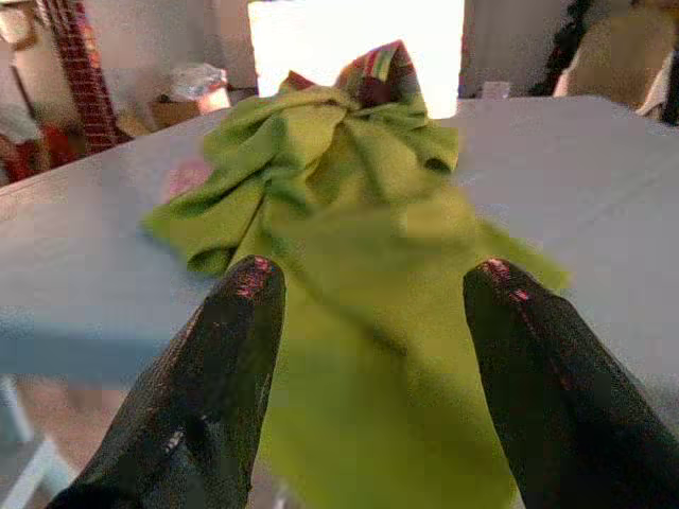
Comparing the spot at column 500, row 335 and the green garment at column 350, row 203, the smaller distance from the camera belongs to the spot at column 500, row 335.
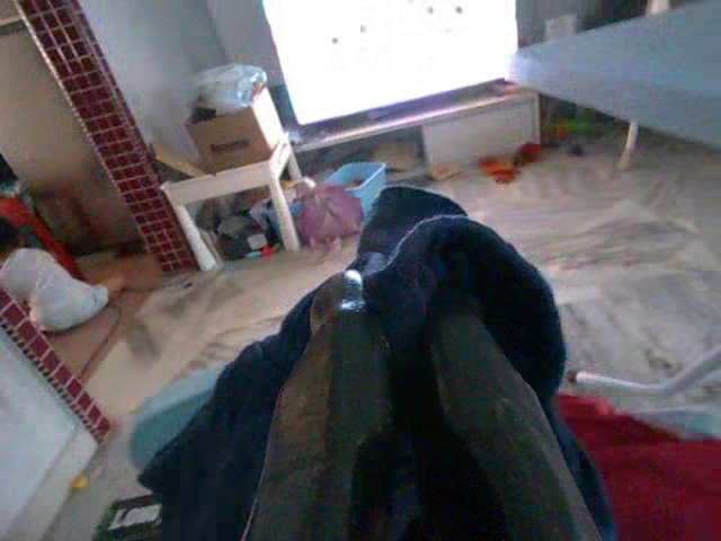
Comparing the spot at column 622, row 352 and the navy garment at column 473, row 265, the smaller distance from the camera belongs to the navy garment at column 473, row 265.
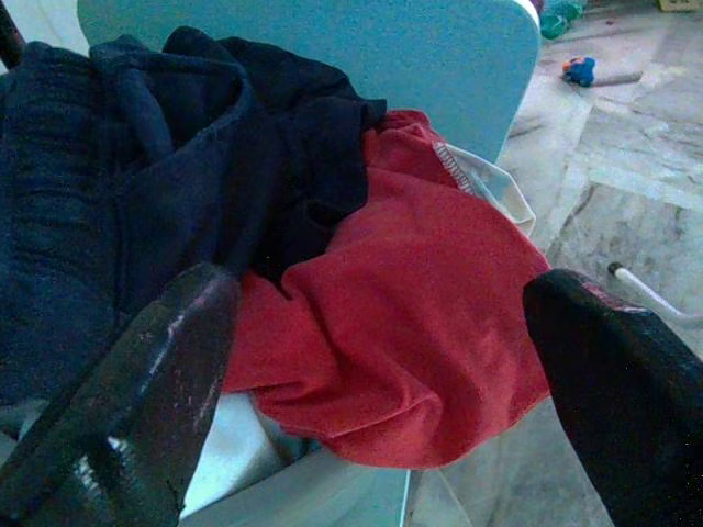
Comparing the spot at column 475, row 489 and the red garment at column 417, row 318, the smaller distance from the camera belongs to the red garment at column 417, row 318.
